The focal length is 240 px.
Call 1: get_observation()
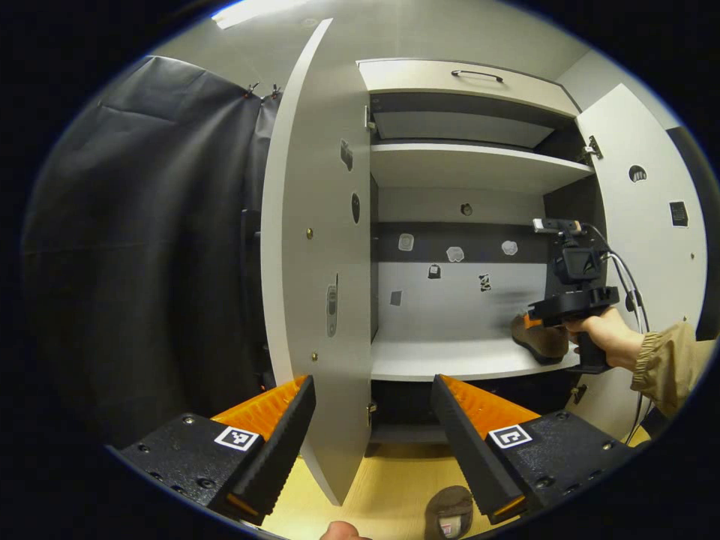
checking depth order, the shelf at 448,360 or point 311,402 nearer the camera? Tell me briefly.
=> Should be point 311,402.
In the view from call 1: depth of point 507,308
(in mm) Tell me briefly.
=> I'd estimate 576 millimetres.
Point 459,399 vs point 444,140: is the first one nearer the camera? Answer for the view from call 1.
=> Yep.
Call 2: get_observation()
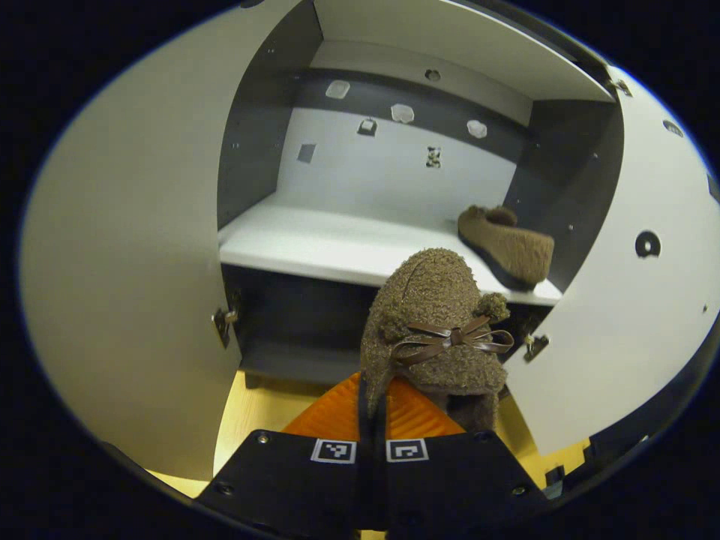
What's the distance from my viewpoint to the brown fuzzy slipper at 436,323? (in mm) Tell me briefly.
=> It's roughly 131 millimetres from the lens.
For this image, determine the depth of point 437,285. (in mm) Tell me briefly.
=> Its depth is about 148 millimetres.
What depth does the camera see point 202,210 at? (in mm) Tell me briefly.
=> 165 millimetres or so.
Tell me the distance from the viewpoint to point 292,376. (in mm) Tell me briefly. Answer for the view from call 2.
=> About 297 millimetres.
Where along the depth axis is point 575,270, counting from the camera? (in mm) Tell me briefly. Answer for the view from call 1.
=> Estimated at 217 millimetres.
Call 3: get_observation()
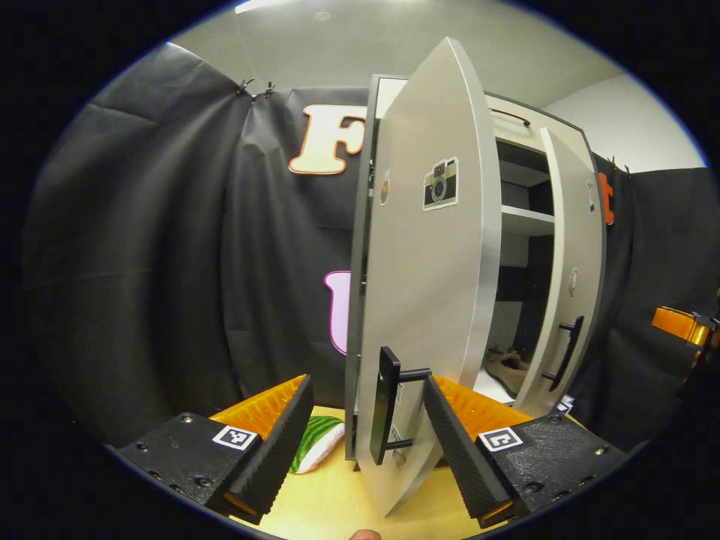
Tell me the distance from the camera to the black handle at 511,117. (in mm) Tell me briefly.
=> I'd say 312 millimetres.
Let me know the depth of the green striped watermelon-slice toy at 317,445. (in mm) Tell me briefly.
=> Looks like 426 millimetres.
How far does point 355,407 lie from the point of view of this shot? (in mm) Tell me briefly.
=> It's roughly 399 millimetres from the lens.
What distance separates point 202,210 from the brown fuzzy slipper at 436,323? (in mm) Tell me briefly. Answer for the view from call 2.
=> The distance is about 203 millimetres.
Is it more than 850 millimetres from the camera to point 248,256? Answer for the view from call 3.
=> Nope.
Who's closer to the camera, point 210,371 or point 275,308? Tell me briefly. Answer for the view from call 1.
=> Point 275,308 is in front.
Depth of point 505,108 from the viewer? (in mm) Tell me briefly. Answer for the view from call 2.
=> It's roughly 316 millimetres from the lens.
